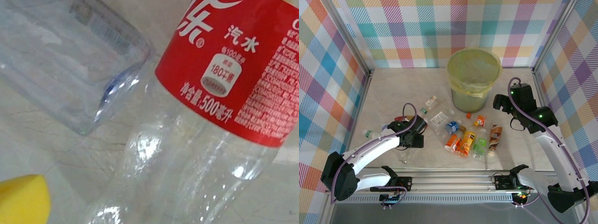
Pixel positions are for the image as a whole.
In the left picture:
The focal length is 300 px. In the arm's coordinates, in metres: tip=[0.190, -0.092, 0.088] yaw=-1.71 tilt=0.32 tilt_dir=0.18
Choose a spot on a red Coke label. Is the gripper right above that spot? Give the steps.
Red Coke label: at (252, 75)
Where the gripper would land: (194, 121)
Gap right in the image ≈ 0.021 m
Gap up in the image ≈ 0.034 m
Image right, in the arm's axes = (cos(yaw), sin(yaw)) = (cos(-1.71), sin(-1.71)) = (-0.139, -0.990)
Image up, in the arm's axes = (-sin(yaw), cos(yaw)) = (0.990, -0.139)
Move = gap right × image right + gap up × image up = 0.021 × (-0.139, -0.990) + 0.034 × (0.990, -0.139) = (0.031, -0.026) m
Goal = tip + move = (0.190, -0.092) + (0.031, -0.026) = (0.221, -0.118) m
Distance to move = √(0.031² + (-0.026)²) = 0.040 m
Lined up (within 0.02 m)? 0.040 ≥ 0.02, so no
